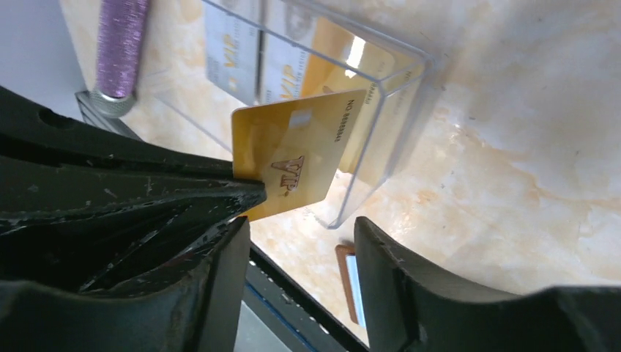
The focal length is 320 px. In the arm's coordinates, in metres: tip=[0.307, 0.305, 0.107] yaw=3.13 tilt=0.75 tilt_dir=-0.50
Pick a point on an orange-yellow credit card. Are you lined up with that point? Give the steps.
Orange-yellow credit card: pixel (291, 133)
Where the gripper would land if it went straight down: (393, 153)
Offset right in the picture ≈ -0.005 m
Offset up in the picture ≈ 0.044 m
Picture right, in the arm's axes = (cos(yaw), sin(yaw)) = (cos(3.13), sin(3.13)) = (-1.000, 0.012)
Picture up, in the arm's axes = (-sin(yaw), cos(yaw)) = (-0.012, -1.000)
Move = offset right × picture right + offset up × picture up = -0.005 × (-1.000, 0.012) + 0.044 × (-0.012, -1.000) = (0.004, -0.044) m
Goal = tip + move = (0.307, 0.305) + (0.004, -0.044) = (0.311, 0.261) m
Length of the move = √(0.004² + (-0.044)²) = 0.044 m
Lined up (within 0.02 m)? 0.044 ≥ 0.02, so no
